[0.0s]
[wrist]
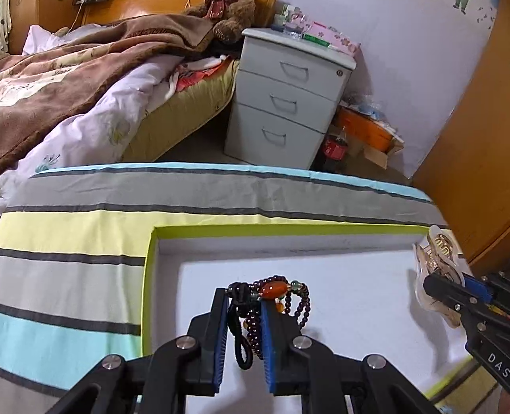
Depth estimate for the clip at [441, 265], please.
15.2cm
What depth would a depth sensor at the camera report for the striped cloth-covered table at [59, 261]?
14.3cm
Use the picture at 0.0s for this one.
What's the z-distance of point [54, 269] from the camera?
13.7cm
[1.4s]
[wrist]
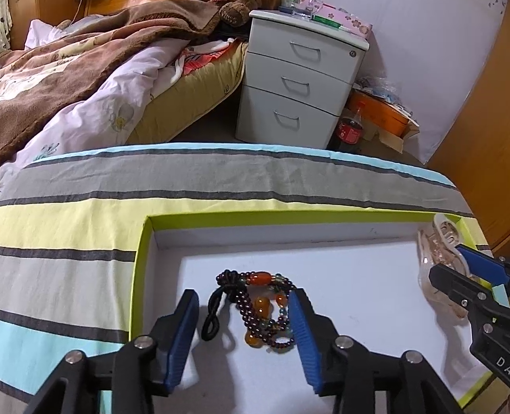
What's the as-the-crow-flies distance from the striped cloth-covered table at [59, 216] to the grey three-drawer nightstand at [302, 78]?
83.7cm
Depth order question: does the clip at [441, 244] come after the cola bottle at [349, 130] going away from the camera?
no
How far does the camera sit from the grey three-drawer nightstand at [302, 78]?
76.6cm
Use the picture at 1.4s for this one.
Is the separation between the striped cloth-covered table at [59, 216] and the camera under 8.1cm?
no
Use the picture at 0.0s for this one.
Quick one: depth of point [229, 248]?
17.8cm
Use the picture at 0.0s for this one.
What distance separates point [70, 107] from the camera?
39.7cm
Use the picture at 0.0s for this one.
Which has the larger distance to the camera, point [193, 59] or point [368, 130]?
point [368, 130]
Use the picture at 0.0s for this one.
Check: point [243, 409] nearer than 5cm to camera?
no
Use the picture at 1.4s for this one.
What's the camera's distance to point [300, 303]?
10.0cm
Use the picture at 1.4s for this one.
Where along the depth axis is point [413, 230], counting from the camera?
18.1cm
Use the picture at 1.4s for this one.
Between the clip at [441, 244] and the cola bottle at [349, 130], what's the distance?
88.7cm
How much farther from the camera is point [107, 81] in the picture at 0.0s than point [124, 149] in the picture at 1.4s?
25.2cm
